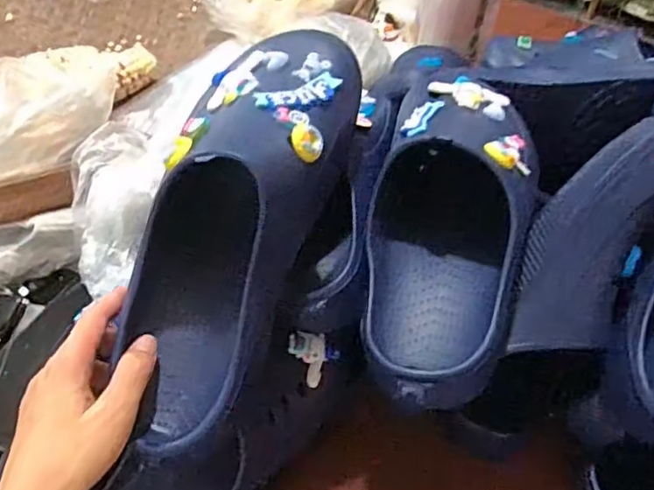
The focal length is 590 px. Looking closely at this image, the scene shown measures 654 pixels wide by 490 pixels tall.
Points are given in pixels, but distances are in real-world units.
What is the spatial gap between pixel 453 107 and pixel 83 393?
346 mm

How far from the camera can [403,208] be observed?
52.2 centimetres

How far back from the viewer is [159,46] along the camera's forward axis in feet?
3.074

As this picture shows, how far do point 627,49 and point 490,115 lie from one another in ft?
0.901

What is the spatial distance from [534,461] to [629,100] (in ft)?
1.099

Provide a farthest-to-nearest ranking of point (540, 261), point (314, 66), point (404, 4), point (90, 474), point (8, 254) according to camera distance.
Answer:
point (404, 4) > point (8, 254) > point (540, 261) > point (314, 66) > point (90, 474)

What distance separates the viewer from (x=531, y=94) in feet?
1.948

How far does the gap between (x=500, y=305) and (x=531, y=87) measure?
11.68 inches

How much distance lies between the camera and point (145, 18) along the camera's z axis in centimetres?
98.5

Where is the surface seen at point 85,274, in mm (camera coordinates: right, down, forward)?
(-201, 24, 485)

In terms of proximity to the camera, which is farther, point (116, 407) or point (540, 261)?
point (540, 261)

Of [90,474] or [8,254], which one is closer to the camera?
[90,474]

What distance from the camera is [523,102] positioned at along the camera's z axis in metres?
0.596

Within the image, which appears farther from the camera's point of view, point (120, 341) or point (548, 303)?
point (548, 303)

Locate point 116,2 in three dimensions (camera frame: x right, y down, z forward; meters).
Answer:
(-0.365, -0.420, 1.002)

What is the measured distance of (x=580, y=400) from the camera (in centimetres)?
49.6

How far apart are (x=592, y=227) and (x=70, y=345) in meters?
0.369

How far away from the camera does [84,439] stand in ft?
1.019

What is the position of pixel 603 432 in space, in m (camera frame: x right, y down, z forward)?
(0.220, 0.150, 0.491)

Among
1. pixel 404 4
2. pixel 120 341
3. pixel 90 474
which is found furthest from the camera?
pixel 404 4

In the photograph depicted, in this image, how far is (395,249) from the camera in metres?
0.447

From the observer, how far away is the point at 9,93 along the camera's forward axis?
0.600 m
